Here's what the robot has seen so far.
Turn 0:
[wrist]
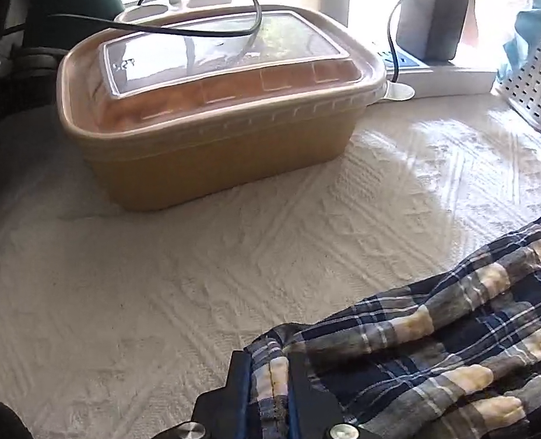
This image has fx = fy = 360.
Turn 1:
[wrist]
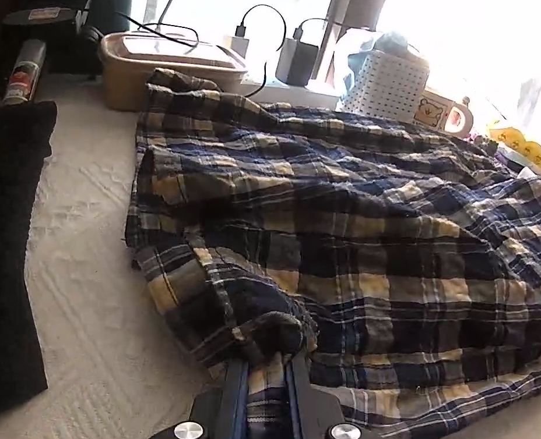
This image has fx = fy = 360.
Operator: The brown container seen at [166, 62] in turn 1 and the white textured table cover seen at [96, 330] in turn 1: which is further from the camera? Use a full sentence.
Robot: Of the brown container seen at [166, 62] in turn 1 and the white textured table cover seen at [96, 330] in turn 1, the more remote from the camera is the brown container.
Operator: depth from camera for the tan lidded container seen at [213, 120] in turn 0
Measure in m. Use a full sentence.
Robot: The range from the camera to the tan lidded container seen at [213, 120] in turn 0 is 0.172 metres.
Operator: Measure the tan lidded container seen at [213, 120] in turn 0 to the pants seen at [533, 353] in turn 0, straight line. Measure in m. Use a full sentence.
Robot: The distance separating the tan lidded container seen at [213, 120] in turn 0 and the pants seen at [533, 353] in turn 0 is roughly 0.188 metres.
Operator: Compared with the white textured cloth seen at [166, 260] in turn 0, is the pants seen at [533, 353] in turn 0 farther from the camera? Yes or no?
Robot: No
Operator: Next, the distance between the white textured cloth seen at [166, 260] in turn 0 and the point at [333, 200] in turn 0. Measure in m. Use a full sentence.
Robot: The point at [333, 200] in turn 0 lies at a distance from the white textured cloth seen at [166, 260] in turn 0 of about 0.104 metres.
